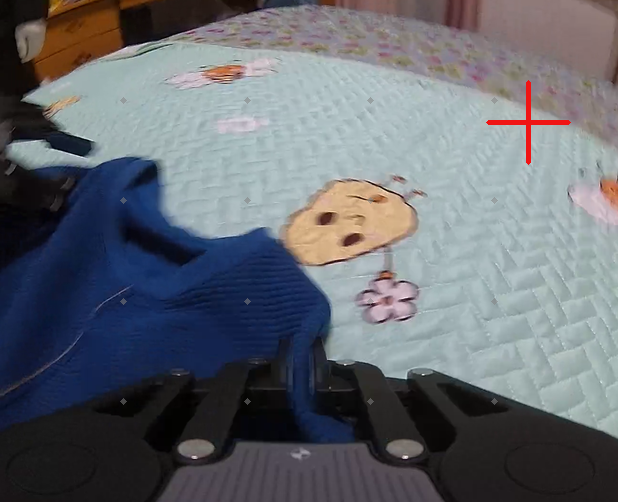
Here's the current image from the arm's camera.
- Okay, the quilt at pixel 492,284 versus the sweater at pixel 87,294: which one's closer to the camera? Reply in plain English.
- From the camera's viewpoint, the closer of the quilt at pixel 492,284 and the sweater at pixel 87,294 is the sweater.
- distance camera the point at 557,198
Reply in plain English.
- By my estimate, the point at 557,198 is 25.0 cm from the camera.
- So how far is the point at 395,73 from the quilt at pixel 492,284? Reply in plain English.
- The 3D distance between the point at 395,73 and the quilt at pixel 492,284 comes to 40.8 cm.
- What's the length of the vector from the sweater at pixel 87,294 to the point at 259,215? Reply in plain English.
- The real-world distance between the sweater at pixel 87,294 and the point at 259,215 is approximately 11.7 cm.
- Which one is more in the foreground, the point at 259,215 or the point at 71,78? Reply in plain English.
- In the comparison between the point at 259,215 and the point at 71,78, the closer to the camera is the point at 259,215.
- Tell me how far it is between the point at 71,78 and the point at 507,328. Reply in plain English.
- The 3D distance between the point at 71,78 and the point at 507,328 comes to 86.8 cm.
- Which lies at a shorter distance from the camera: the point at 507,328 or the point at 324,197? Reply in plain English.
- In the depth comparison of the point at 507,328 and the point at 324,197, the closer one is the point at 507,328.
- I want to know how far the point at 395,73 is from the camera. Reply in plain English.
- The distance between the lens and the point at 395,73 is 47.5 cm.
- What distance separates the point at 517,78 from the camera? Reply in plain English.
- From the lens, the point at 517,78 is about 55.7 cm away.
